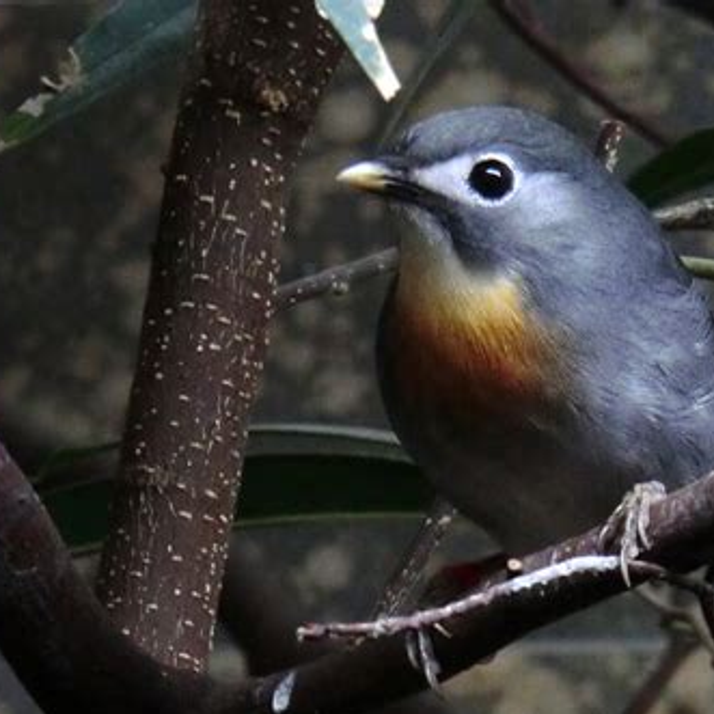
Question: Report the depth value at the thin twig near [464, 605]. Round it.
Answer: 48 centimeters

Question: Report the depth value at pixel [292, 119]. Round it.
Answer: 62 centimeters

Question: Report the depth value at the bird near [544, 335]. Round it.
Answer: 61 centimeters

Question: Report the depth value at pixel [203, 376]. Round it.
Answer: 61 centimeters

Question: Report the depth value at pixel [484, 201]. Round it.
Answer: 63 centimeters

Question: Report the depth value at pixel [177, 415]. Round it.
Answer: 61 centimeters

